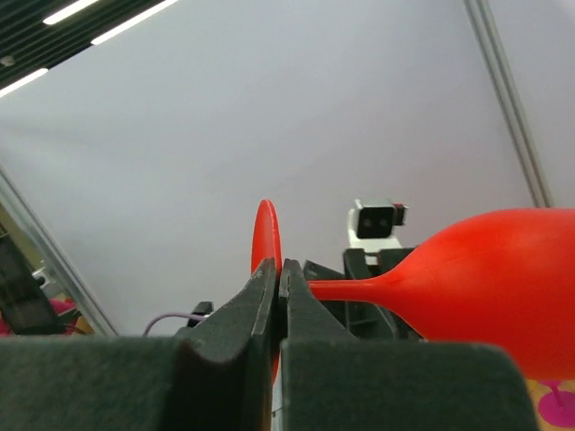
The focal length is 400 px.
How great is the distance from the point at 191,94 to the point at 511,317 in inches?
30.37

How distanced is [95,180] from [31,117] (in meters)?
0.170

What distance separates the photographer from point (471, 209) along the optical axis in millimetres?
906

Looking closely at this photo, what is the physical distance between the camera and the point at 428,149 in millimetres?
866

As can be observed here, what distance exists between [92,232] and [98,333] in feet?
0.746

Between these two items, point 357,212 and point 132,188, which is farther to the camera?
point 132,188

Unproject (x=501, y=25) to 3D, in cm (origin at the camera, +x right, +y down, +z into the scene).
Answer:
(41.8, -37.0, 76.3)

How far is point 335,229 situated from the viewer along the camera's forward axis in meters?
0.902

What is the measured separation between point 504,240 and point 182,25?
0.781 m

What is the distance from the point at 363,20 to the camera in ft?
2.594

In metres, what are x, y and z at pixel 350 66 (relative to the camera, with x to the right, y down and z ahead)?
(0.129, -0.304, 0.813)

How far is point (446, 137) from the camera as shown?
861mm

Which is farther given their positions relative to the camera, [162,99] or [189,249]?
[189,249]

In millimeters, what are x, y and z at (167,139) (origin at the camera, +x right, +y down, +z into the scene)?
(-246, -157, 832)

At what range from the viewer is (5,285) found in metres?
0.809

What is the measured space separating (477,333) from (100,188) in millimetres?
844

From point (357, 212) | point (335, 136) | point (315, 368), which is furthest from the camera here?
point (335, 136)

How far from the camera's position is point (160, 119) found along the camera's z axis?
822 millimetres

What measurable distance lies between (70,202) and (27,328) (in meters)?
0.273

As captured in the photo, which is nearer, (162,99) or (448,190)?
(162,99)

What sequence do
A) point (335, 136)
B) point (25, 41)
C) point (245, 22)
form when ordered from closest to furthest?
point (245, 22)
point (335, 136)
point (25, 41)

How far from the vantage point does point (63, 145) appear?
2.709 ft

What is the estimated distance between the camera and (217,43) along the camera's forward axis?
0.790 m
